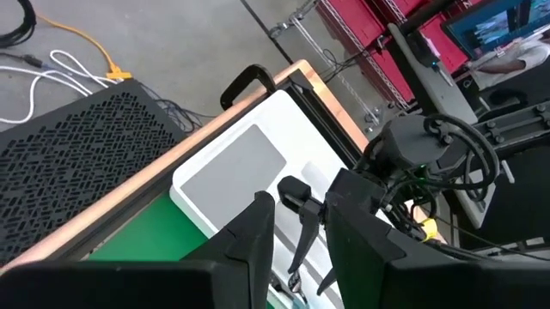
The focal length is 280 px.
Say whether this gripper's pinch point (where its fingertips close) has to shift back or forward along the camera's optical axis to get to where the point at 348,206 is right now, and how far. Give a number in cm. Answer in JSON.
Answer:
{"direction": "back", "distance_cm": 2.1}

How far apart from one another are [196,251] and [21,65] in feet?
4.856

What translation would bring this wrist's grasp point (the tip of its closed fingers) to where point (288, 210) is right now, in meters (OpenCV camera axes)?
(0.007, 0.065, 0.330)

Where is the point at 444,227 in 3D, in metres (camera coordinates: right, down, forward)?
(0.550, 0.231, 0.906)

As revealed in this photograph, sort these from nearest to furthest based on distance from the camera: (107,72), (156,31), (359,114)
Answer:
(107,72) → (156,31) → (359,114)

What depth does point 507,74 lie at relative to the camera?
2.935m

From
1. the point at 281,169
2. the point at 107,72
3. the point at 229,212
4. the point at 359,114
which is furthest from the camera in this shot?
the point at 359,114

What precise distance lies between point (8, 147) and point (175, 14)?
1585mm

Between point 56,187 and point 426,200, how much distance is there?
76.4cm

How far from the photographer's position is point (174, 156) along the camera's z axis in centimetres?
37.2

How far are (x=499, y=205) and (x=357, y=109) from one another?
1.761 m

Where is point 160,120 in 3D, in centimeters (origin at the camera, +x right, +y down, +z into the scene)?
(-29.9, -9.4, 70.9)

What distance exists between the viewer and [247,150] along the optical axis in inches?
18.39

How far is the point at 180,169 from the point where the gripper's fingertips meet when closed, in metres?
0.248

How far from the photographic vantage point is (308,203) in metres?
0.362

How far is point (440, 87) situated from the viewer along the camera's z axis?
105.6 centimetres

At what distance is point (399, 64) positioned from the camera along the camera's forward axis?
1027 millimetres

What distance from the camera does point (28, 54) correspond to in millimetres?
1124

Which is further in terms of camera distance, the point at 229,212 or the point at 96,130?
the point at 96,130

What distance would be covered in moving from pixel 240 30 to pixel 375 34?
1.079 m

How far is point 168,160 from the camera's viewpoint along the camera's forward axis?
36.5 cm

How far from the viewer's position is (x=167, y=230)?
0.333 metres

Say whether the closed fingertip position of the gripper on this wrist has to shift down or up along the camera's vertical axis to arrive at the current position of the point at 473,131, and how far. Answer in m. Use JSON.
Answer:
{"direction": "up", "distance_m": 0.050}

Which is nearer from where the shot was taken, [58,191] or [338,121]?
[58,191]

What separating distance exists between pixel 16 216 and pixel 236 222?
0.581 m

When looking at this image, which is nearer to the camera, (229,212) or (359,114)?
(229,212)

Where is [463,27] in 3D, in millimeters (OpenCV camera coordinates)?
(620, -434, 915)
